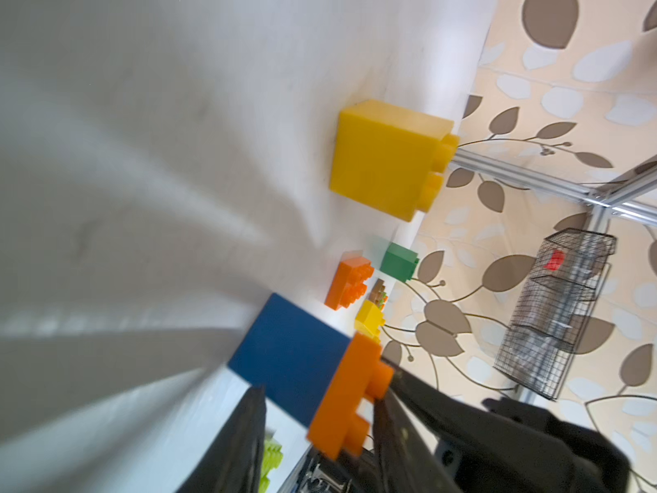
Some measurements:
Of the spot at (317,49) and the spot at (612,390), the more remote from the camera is the spot at (612,390).
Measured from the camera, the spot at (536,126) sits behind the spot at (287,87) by 22.7 inches.
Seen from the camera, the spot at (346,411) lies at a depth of 3.3 inches.
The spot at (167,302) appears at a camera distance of 2.5 inches.
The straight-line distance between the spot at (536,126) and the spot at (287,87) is 31.0 inches.
